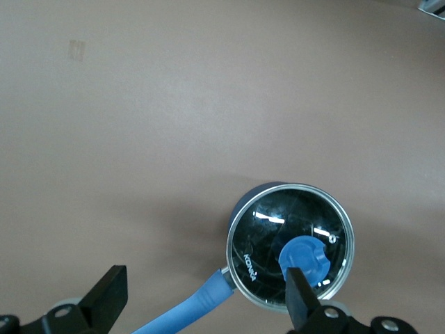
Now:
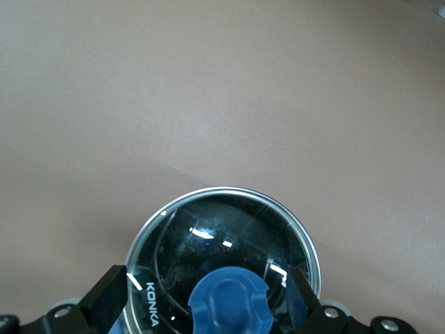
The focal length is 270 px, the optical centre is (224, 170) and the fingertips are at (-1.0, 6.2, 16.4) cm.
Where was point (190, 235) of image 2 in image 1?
[265, 221]
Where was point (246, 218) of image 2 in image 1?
[299, 203]
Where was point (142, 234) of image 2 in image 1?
[233, 227]
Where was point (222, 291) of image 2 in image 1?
[296, 251]
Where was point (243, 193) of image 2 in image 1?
[295, 186]
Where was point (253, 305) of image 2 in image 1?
[316, 256]
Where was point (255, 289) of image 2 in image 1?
[316, 246]
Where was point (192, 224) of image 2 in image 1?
[265, 213]
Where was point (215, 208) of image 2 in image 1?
[278, 200]
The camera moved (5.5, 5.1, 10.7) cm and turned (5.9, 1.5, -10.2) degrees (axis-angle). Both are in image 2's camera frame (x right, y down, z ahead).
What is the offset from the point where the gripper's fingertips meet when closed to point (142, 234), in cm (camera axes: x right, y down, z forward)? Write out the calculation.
In image 1: (233, 227)
Lens distortion: small
With the camera's turn undone = (233, 227) rotated by (-5.9, -1.5, 10.2) degrees = (213, 257)
Disparity in x = 213 - 142 = 71 px
Pixels from centre = 213 - 224 = -11 px
Depth = (focal length * move right - pixels from centre * move ahead) / disparity = (270 * 5.5 - (-11) * 10.7) / 71 = (1485 - (-117.7)) / 71 = 1602.7 / 71 = 22.6 cm
Right of the camera = (x - centre x) * depth / focal length = (142 - 224) * 22.6 / 270 = -6.9 cm
Down from the camera = (y - centre y) * depth / focal length = (234 - 170) * 22.6 / 270 = 5.4 cm
From the fingertips = (right, down, depth) - fingertips = (-6.9, 5.4, 22.6) - (-1.0, 6.2, 16.4) = (-5.9, -0.8, 6.2) cm
Between the fingers? no
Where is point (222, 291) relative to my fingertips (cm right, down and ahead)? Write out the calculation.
In image 1: (296, 251)
Lens distortion: small
With the camera's turn undone = (296, 251) rotated by (-5.9, -1.5, 10.2) degrees = (273, 293)
Disparity in x = 273 - 222 = 51 px
Pixels from centre = 273 - 224 = 49 px
Depth = (focal length * move right - pixels from centre * move ahead) / disparity = (270 * 5.5 - 49 * 10.7) / 51 = (1485 - 524.3) / 51 = 960.7 / 51 = 18.8 cm
Right of the camera = (x - centre x) * depth / focal length = (222 - 224) * 18.8 / 270 = -0.1 cm
Down from the camera = (y - centre y) * depth / focal length = (291 - 170) * 18.8 / 270 = 8.4 cm
From the fingertips = (right, down, depth) - fingertips = (-0.1, 8.4, 18.8) - (-1.0, 6.2, 16.4) = (0.9, 2.2, 2.4) cm
Between the fingers? no
